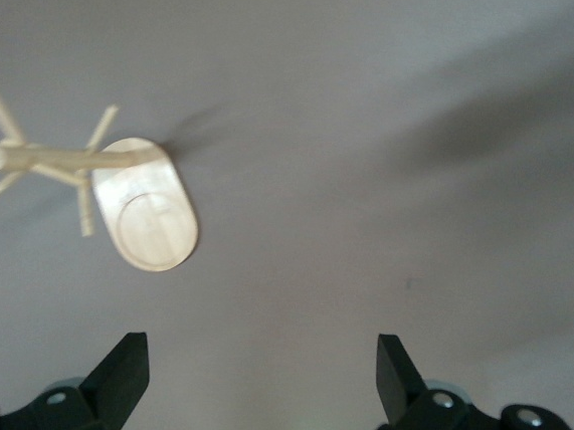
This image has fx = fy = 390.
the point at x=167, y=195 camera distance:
0.619 m.
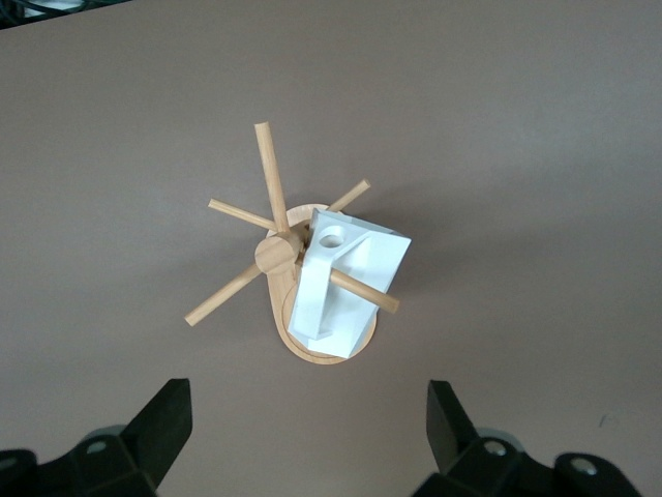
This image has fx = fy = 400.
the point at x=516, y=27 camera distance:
0.506 m.
